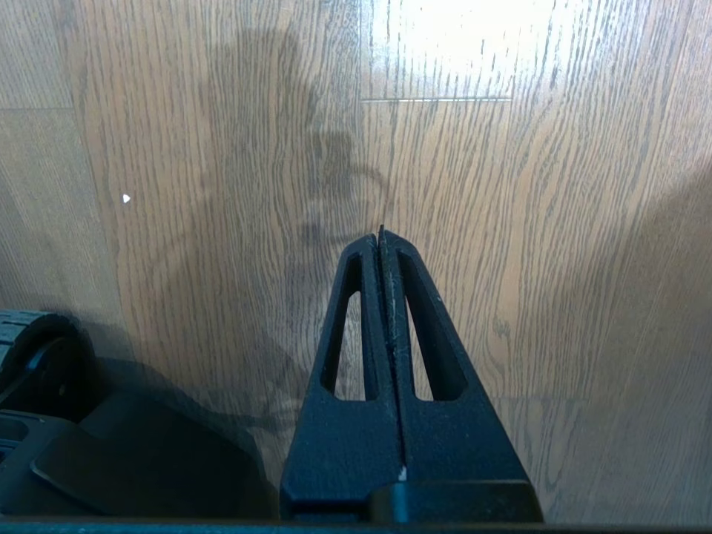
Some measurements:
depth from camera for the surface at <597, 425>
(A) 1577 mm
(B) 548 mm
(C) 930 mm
B

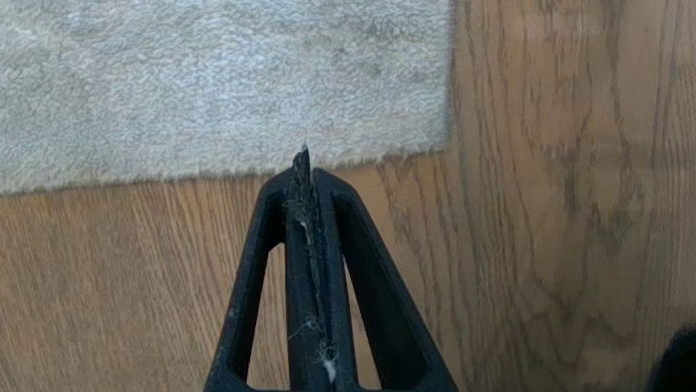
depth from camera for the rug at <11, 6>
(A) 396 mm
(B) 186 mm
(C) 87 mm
A

